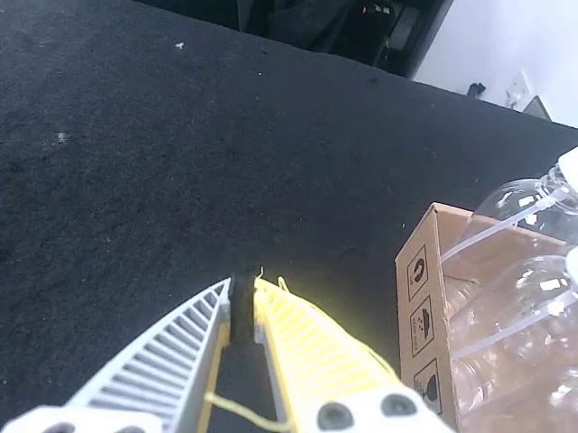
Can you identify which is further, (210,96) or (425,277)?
(210,96)

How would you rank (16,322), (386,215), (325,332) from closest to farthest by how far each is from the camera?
(325,332)
(16,322)
(386,215)

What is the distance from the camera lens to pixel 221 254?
244mm

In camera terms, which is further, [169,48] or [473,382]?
[169,48]

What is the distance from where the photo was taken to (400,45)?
2.028m

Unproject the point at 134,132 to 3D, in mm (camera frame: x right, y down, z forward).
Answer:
(-104, -56, 295)

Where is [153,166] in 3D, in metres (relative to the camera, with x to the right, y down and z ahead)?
(-0.085, -0.030, 0.278)

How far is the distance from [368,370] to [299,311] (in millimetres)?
29

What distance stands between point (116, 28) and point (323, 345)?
374 mm

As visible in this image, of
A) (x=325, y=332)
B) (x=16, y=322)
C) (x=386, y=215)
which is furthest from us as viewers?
(x=386, y=215)

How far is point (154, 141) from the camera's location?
29.4cm

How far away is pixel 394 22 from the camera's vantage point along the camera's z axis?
1855 millimetres

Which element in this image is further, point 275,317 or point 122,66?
point 122,66

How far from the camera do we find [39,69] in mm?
317

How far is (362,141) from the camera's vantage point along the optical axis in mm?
345

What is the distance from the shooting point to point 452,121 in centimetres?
39.4

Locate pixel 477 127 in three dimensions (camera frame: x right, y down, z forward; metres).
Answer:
(0.191, -0.080, 0.396)

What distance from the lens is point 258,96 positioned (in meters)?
0.354

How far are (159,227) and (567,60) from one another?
1.549 metres

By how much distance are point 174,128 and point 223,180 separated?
0.062 meters

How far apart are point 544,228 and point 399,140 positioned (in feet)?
0.668

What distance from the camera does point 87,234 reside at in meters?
0.235

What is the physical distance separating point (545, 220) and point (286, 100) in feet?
0.790
